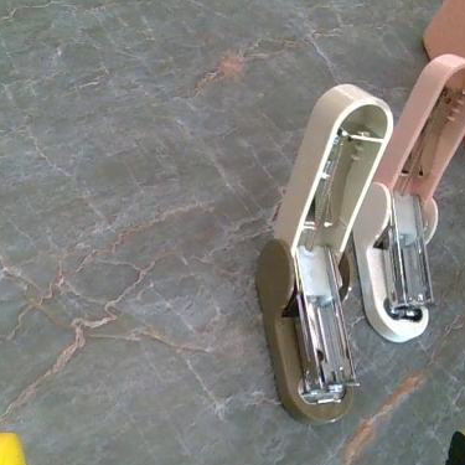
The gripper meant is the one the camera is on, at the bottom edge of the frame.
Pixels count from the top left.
> Would the gripper have to move left or right to meet the stapler at (x=304, y=265)?
Right
> The stapler at (x=304, y=265): how far in front of the fingers, along the direction the hand points?
9.1 centimeters
